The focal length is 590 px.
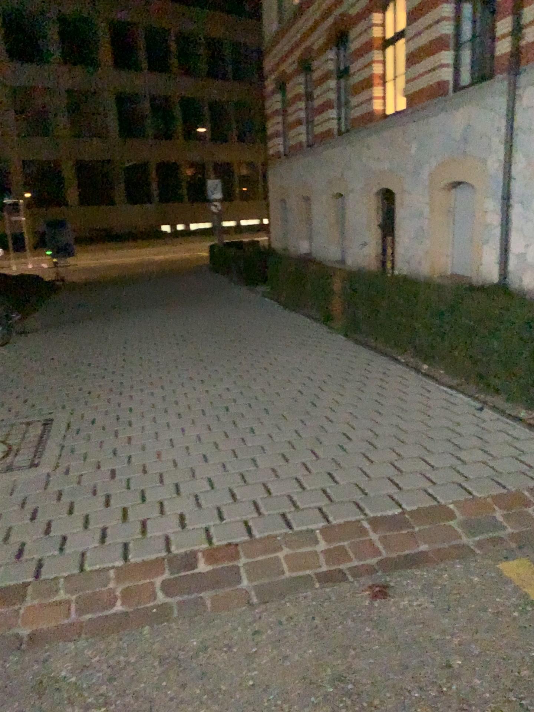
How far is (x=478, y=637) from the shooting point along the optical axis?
6.98ft

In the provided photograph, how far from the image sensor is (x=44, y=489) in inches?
139

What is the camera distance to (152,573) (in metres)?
2.64

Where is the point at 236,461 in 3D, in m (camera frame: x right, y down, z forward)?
(-0.19, 0.72, 3.75)

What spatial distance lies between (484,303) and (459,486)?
1.86 meters

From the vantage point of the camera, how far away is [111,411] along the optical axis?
16.3ft

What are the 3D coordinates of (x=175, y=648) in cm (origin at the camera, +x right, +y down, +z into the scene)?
(-34, 112, 219)

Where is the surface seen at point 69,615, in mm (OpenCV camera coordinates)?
(-812, 1102, 2434)

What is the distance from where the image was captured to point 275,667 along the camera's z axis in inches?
80.7

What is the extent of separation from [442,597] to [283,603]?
2.09ft

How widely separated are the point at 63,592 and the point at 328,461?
1.70 m

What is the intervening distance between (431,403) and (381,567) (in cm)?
220

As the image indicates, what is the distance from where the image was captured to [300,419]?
443 cm

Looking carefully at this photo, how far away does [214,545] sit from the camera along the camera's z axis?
111 inches

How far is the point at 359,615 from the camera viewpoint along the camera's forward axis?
7.54ft

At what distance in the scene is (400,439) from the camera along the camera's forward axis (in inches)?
153

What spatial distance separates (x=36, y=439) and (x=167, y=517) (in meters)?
1.81

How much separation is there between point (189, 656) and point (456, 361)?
3490mm
